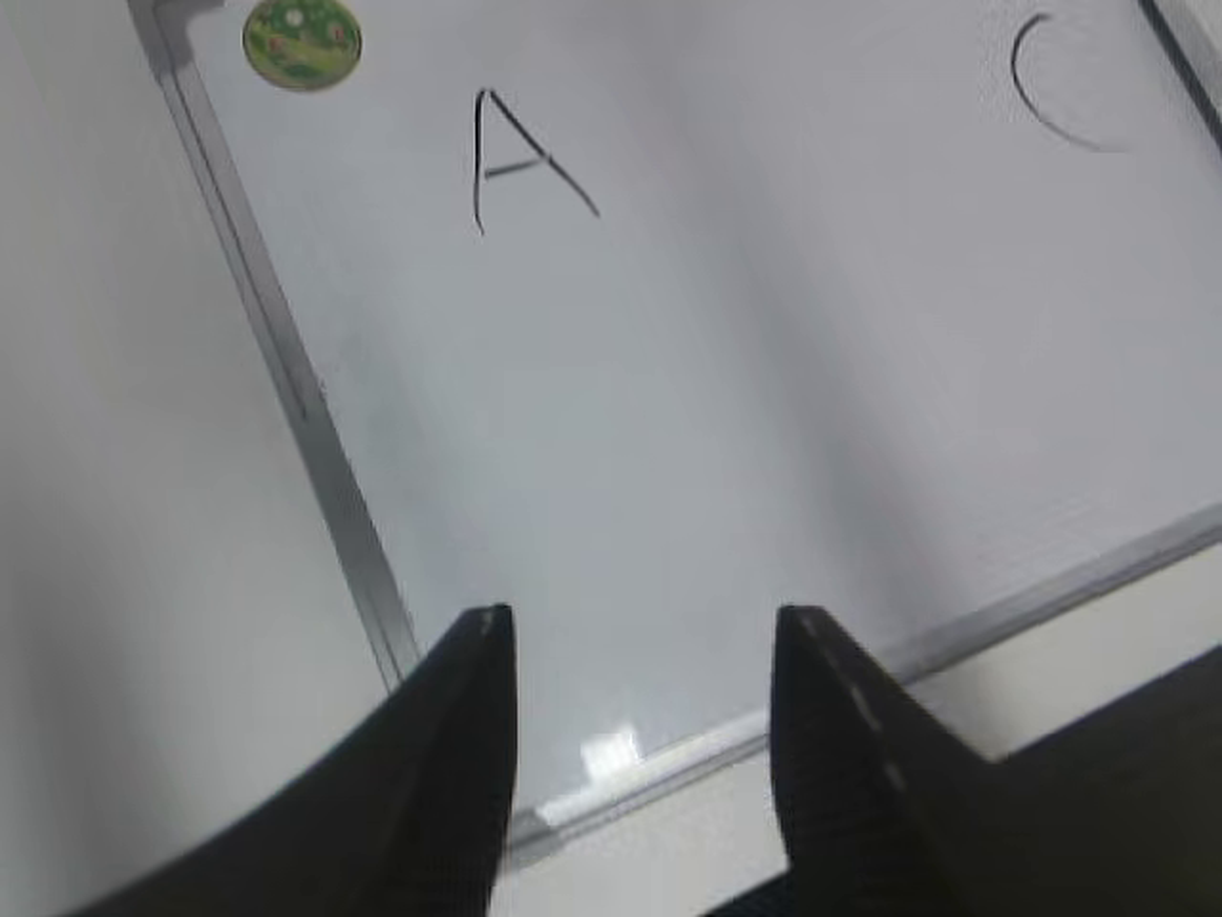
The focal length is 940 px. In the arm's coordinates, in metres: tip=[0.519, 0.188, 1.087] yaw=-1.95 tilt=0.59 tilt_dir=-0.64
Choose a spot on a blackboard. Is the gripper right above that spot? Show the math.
Blackboard: at (764, 423)
Going straight down, the gripper lands at: (494, 632)
Error right in the picture ~ 0.131 m
Error up in the picture ~ 0.104 m
Picture right, in the arm's axes = (cos(yaw), sin(yaw)) = (cos(-1.95), sin(-1.95)) = (-0.370, -0.929)
Picture up, in the arm's axes = (-sin(yaw), cos(yaw)) = (0.929, -0.370)
Move = error right * picture right + error up * picture up = 0.131 * (-0.370, -0.929) + 0.104 * (0.929, -0.370) = (0.048, -0.160) m
Target = tip + move = (0.519, 0.188) + (0.048, -0.160) = (0.567, 0.028) m
Distance to move = sqrt(0.048**2 + (-0.160)**2) = 0.167 m
Lined up (within 0.02 m)? 0.167 >= 0.02, so no
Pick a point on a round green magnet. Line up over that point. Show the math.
Round green magnet: at (304, 37)
Going straight down, the gripper lands at: (494, 632)
Error right in the picture ~ -0.103 m
Error up in the picture ~ 0.286 m
Picture right, in the arm's axes = (cos(yaw), sin(yaw)) = (cos(-1.95), sin(-1.95)) = (-0.370, -0.929)
Picture up, in the arm's axes = (-sin(yaw), cos(yaw)) = (0.929, -0.370)
Move = error right * picture right + error up * picture up = -0.103 * (-0.370, -0.929) + 0.286 * (0.929, -0.370) = (0.304, -0.010) m
Target = tip + move = (0.519, 0.188) + (0.304, -0.010) = (0.823, 0.178) m
Distance to move = sqrt(0.304**2 + (-0.010)**2) = 0.304 m
Already lined up (within 0.02 m)? 0.304 >= 0.02, so no
